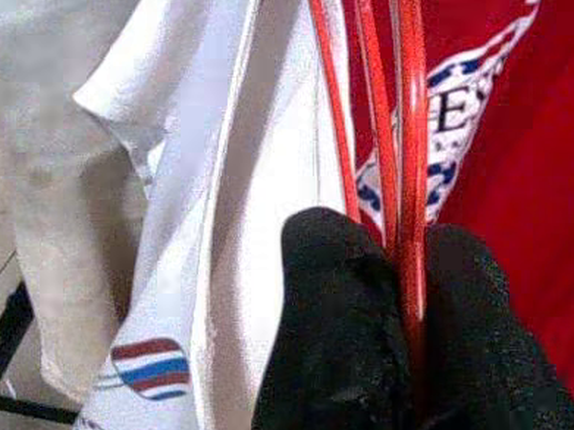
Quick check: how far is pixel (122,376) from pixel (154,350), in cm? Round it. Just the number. 4
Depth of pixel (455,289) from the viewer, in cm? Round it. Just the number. 7
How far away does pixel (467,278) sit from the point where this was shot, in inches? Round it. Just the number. 3
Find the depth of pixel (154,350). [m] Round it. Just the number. 0.21
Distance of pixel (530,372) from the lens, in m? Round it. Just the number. 0.06
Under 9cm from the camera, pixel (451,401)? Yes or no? Yes.
